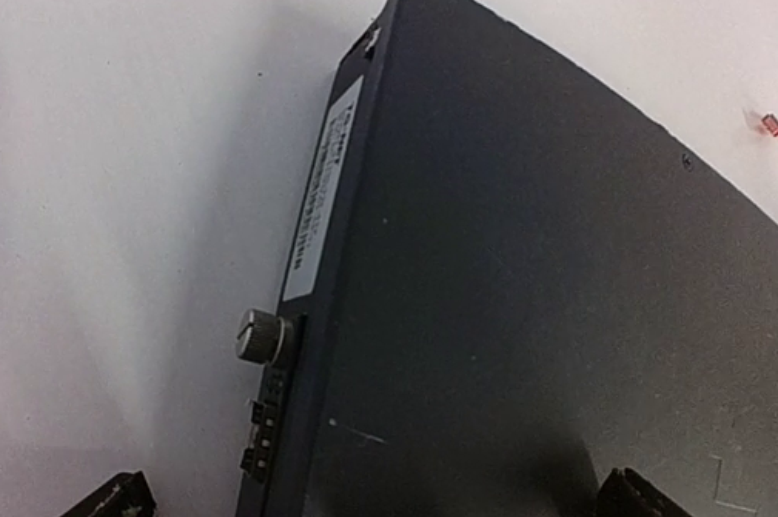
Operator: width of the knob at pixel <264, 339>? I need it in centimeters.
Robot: 1.0 cm.
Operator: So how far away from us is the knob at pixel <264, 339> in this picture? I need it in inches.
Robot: 3.7 in.
